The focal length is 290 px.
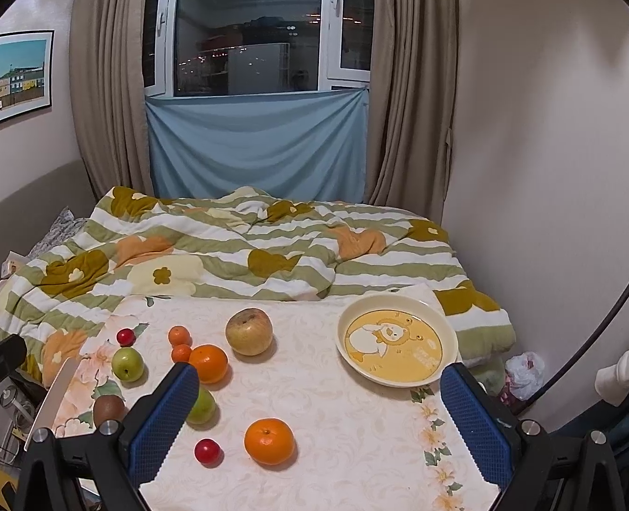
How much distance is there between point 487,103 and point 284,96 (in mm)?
1032

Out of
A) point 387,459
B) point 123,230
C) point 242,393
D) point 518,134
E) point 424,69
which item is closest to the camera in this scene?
point 387,459

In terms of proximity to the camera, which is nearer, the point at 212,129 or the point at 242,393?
the point at 242,393

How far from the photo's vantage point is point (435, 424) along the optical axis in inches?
12.24

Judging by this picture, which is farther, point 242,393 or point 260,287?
point 260,287

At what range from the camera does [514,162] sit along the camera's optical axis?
0.823 meters

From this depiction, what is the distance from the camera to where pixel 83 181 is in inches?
50.88

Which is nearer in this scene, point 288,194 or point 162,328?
point 162,328

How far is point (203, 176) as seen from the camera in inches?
64.03

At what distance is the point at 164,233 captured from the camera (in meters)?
0.999

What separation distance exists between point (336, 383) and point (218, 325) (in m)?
0.228

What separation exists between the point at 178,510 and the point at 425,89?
5.580 feet

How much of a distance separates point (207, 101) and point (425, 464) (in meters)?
1.779

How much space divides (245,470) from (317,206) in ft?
3.994

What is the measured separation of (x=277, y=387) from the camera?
0.369 meters

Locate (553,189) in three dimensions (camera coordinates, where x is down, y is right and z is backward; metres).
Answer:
(-0.227, 0.727, -0.637)

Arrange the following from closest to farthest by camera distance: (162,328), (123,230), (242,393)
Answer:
(242,393) → (162,328) → (123,230)

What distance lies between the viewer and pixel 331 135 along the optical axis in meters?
1.545

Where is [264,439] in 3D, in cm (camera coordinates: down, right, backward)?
(19.7, -5.5, -26.0)

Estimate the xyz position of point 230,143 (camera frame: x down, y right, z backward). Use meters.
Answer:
(-0.663, -0.491, -1.545)

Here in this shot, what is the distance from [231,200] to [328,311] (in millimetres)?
1055

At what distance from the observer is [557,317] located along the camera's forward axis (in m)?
0.600

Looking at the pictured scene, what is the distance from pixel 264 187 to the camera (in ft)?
5.521
